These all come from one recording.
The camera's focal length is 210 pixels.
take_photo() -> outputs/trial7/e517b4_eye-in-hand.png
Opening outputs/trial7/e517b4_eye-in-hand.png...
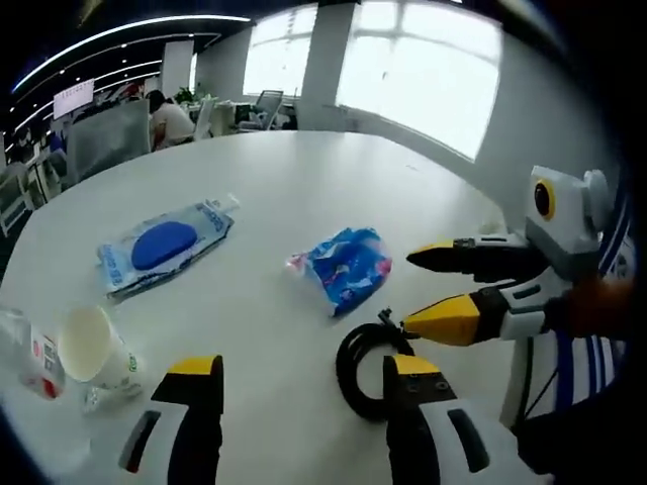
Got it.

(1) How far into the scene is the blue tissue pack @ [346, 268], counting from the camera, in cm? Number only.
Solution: 27.3
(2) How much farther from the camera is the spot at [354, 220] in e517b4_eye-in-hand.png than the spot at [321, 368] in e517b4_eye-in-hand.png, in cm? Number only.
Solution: 18.6
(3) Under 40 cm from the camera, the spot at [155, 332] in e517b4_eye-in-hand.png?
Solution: yes
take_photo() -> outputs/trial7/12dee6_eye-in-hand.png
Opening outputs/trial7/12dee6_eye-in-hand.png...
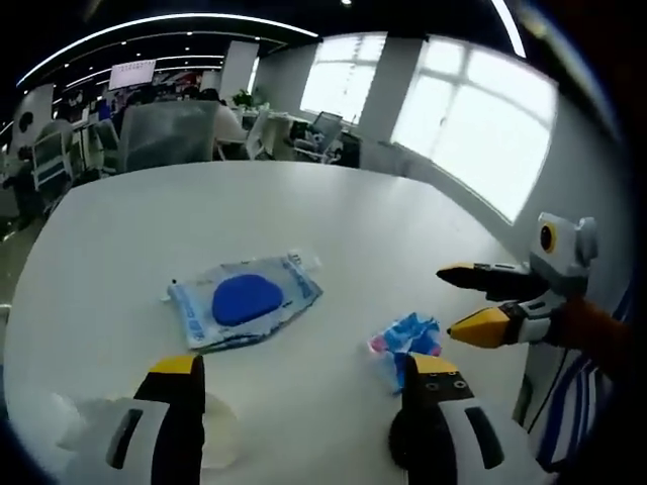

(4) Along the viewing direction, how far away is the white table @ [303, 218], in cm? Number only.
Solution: 50.5
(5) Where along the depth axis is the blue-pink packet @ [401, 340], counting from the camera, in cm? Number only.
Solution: 29.3
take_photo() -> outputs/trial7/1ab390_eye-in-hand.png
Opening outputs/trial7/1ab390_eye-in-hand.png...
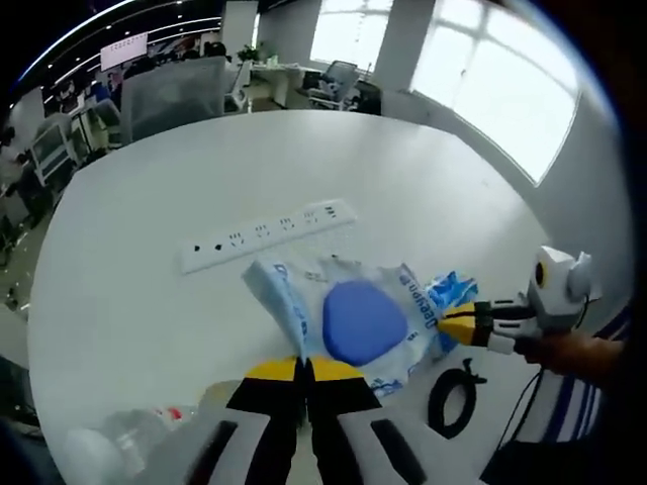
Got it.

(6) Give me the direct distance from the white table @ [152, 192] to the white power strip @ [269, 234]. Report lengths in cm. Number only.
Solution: 30.6
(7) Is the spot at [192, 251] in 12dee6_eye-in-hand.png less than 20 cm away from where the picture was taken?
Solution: no
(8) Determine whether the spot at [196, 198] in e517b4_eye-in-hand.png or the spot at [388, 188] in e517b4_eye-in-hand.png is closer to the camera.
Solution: spot at [196, 198] in e517b4_eye-in-hand.png
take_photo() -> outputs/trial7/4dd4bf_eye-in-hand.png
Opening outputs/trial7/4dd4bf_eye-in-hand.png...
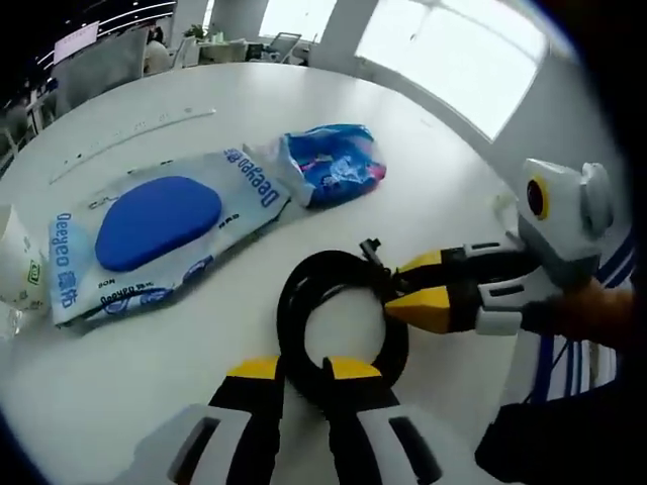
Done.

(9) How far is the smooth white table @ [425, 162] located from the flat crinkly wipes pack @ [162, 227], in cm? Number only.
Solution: 40.2
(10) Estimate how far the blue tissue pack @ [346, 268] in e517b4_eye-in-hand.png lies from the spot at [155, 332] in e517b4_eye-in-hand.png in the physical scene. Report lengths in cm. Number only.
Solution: 25.6
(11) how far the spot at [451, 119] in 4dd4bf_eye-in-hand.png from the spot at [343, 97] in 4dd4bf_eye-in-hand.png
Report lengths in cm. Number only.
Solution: 159.9
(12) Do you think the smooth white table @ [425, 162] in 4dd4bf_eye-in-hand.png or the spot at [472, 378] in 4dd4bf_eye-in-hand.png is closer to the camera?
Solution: spot at [472, 378] in 4dd4bf_eye-in-hand.png
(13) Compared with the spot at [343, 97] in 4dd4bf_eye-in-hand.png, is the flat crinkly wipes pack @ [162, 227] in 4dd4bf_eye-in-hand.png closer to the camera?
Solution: yes
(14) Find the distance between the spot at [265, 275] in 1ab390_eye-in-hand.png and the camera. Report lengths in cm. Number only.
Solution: 11.8
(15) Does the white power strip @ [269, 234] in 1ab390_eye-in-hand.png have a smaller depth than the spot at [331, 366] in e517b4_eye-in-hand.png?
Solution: no
